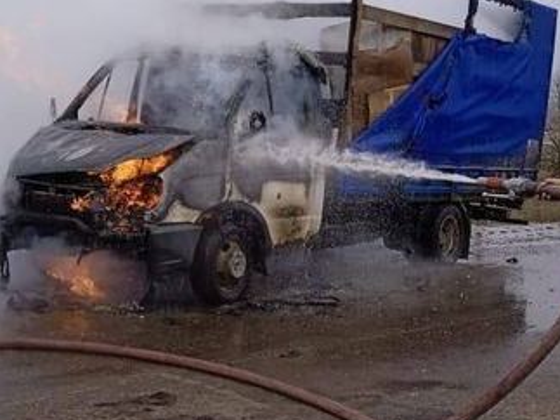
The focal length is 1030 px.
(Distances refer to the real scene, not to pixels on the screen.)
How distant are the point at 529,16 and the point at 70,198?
698cm

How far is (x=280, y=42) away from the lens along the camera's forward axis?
30.8 feet

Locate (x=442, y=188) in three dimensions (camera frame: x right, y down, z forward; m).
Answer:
(1.80, -0.24, 11.30)

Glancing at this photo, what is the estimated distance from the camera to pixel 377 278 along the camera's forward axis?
34.4ft

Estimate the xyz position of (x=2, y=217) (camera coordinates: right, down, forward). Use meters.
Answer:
(-2.16, 0.06, 8.00)

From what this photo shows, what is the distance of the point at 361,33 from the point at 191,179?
2.96 metres

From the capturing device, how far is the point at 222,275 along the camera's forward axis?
8.18 m

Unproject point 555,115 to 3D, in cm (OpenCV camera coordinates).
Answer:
(1067, -366, 3963)

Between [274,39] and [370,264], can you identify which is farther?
[370,264]

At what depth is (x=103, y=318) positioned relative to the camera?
7666mm

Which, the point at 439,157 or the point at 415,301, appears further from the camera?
the point at 439,157

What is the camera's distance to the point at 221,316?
7.96 meters

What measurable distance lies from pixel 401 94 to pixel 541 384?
4.35 metres

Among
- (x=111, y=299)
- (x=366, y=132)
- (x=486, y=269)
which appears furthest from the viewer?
(x=486, y=269)

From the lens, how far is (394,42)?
1032 centimetres

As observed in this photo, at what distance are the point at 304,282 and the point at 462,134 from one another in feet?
8.85

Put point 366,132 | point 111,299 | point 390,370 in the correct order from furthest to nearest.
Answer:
1. point 366,132
2. point 111,299
3. point 390,370

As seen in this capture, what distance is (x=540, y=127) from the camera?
503 inches

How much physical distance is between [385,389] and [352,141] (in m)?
3.87

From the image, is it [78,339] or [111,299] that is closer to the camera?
[78,339]

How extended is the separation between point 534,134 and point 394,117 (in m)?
3.33

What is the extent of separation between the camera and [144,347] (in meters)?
6.81

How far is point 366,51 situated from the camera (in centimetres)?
1005
